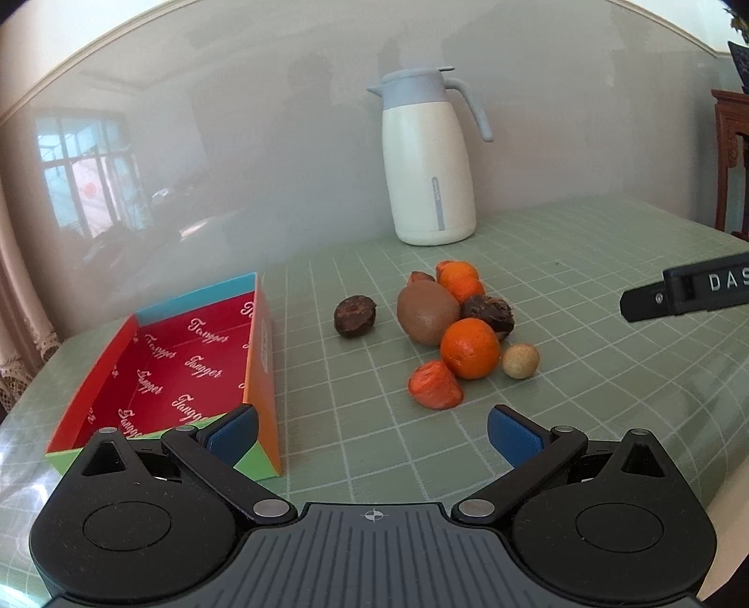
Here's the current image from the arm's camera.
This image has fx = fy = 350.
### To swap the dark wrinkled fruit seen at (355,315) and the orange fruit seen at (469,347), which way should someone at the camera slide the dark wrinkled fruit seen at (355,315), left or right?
right

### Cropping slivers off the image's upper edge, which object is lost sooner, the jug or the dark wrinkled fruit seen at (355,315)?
the jug

